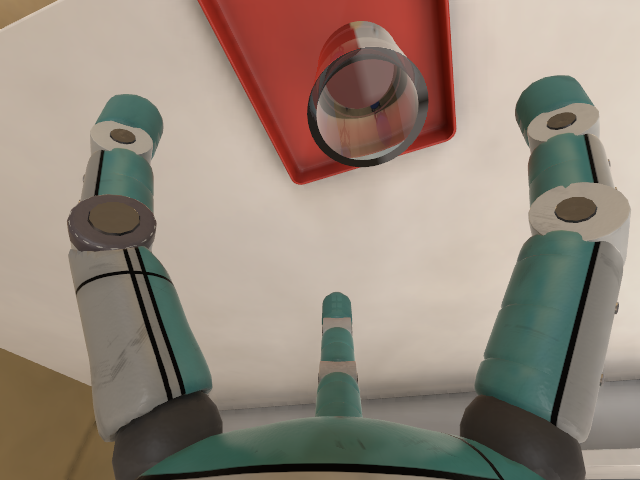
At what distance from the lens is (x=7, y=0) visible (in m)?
0.993

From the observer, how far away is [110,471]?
6.038 ft

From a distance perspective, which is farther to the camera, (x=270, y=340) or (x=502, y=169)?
(x=270, y=340)

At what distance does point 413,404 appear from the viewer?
82.6 cm

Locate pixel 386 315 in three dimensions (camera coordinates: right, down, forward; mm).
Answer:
(118, 134, 543)

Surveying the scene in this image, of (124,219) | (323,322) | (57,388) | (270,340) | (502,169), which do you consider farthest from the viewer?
(57,388)

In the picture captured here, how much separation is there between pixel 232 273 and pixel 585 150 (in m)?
0.449

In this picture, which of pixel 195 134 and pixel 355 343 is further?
pixel 355 343

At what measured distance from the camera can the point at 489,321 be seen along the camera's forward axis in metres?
0.549

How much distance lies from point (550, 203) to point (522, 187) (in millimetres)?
337

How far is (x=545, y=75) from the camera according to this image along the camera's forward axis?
0.259 meters

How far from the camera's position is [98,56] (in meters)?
0.257

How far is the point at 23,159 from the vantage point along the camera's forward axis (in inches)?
13.02

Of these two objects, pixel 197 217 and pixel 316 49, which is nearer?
pixel 316 49

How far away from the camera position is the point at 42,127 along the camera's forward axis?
30.4 centimetres

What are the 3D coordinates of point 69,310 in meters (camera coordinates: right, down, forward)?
(-0.457, 0.129, 0.557)

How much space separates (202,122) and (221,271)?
0.772ft

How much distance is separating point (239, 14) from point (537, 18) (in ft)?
0.740

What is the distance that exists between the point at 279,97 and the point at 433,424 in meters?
0.851

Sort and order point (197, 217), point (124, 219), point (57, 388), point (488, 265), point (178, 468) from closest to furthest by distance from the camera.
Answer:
1. point (178, 468)
2. point (124, 219)
3. point (197, 217)
4. point (488, 265)
5. point (57, 388)

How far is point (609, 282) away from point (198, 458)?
0.067 metres

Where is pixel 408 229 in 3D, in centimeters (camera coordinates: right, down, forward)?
(11.3, -1.3, 39.1)

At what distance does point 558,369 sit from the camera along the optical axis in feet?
0.147
